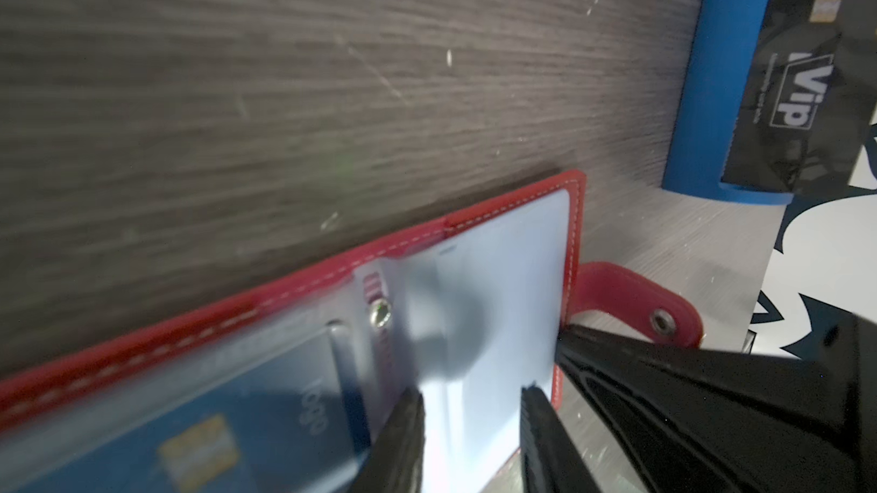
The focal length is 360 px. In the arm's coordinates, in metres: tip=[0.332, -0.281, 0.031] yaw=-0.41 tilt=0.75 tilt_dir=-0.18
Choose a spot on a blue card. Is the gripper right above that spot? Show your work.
Blue card: pixel (164, 454)
Where the gripper would land: (455, 408)
Offset right in the picture: about -0.055 m
Offset up in the picture: about 0.027 m, ignoring height (the point only appears below the landing spot because of the viewpoint)
Picture right, in the arm's axes = (cos(yaw), sin(yaw)) = (cos(-0.41), sin(-0.41)) = (0.917, -0.399)
Picture up, in the arm's axes = (-sin(yaw), cos(yaw)) = (0.399, 0.917)
Move = offset right * picture right + offset up * picture up = -0.055 * (0.917, -0.399) + 0.027 * (0.399, 0.917) = (-0.040, 0.047) m
Target = tip + move = (0.332, -0.281) + (-0.040, 0.047) = (0.292, -0.234) m
Distance to move = sqrt((-0.040)^2 + 0.047^2) = 0.062 m
Lined up (within 0.02 m)? 0.062 >= 0.02, so no
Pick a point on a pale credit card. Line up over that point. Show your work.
Pale credit card: pixel (498, 298)
Where the gripper would land: (455, 408)
Offset right in the picture: about 0.016 m
Offset up in the picture: about 0.026 m
Picture right, in the arm's axes = (cos(yaw), sin(yaw)) = (cos(-0.41), sin(-0.41)) = (0.917, -0.399)
Picture up, in the arm's axes = (-sin(yaw), cos(yaw)) = (0.399, 0.917)
Move = offset right * picture right + offset up * picture up = 0.016 * (0.917, -0.399) + 0.026 * (0.399, 0.917) = (0.025, 0.017) m
Target = tip + move = (0.332, -0.281) + (0.025, 0.017) = (0.357, -0.264) m
Distance to move = sqrt(0.025^2 + 0.017^2) = 0.030 m
Lined up before the move (within 0.02 m)? 0.030 >= 0.02, so no
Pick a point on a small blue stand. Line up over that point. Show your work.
Small blue stand: pixel (724, 64)
Where the gripper would land: (455, 408)
Offset right in the picture: about 0.144 m
Offset up in the picture: about 0.085 m
Picture right, in the arm's axes = (cos(yaw), sin(yaw)) = (cos(-0.41), sin(-0.41)) = (0.917, -0.399)
Picture up, in the arm's axes = (-sin(yaw), cos(yaw)) = (0.399, 0.917)
Move = offset right * picture right + offset up * picture up = 0.144 * (0.917, -0.399) + 0.085 * (0.399, 0.917) = (0.166, 0.020) m
Target = tip + move = (0.332, -0.281) + (0.166, 0.020) = (0.498, -0.261) m
Distance to move = sqrt(0.166^2 + 0.020^2) = 0.167 m
Lined up before the move (within 0.02 m)? 0.167 >= 0.02, so no
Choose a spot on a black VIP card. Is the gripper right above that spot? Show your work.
Black VIP card: pixel (824, 80)
Where the gripper would land: (455, 408)
Offset right in the picture: about 0.165 m
Offset up in the picture: about 0.078 m
Picture right, in the arm's axes = (cos(yaw), sin(yaw)) = (cos(-0.41), sin(-0.41)) = (0.917, -0.399)
Picture up, in the arm's axes = (-sin(yaw), cos(yaw)) = (0.399, 0.917)
Move = offset right * picture right + offset up * picture up = 0.165 * (0.917, -0.399) + 0.078 * (0.399, 0.917) = (0.182, 0.006) m
Target = tip + move = (0.332, -0.281) + (0.182, 0.006) = (0.514, -0.275) m
Distance to move = sqrt(0.182^2 + 0.006^2) = 0.182 m
Lined up (within 0.02 m)? 0.182 >= 0.02, so no
